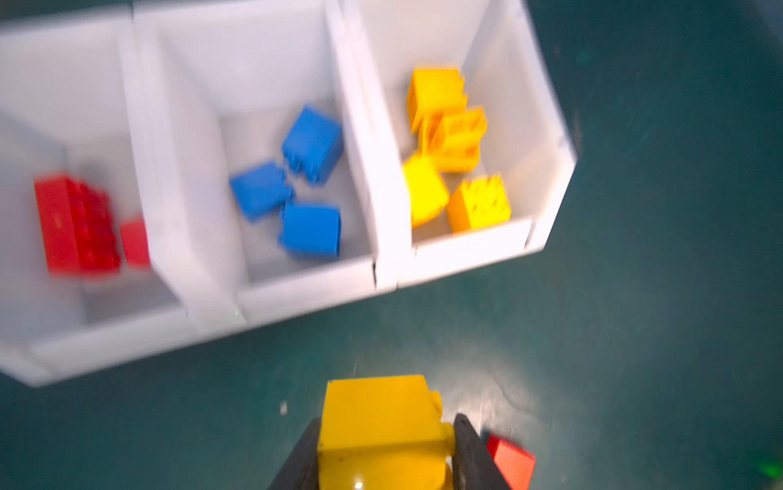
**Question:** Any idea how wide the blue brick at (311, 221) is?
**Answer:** 40 mm

